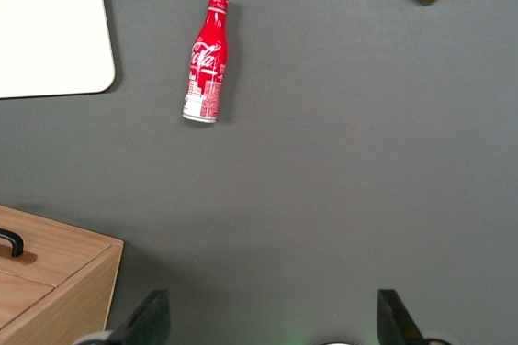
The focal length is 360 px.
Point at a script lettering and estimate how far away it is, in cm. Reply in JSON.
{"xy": [206, 54], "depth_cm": 51.7}
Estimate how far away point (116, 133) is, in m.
0.592
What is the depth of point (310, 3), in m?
0.547
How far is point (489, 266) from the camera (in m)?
0.647
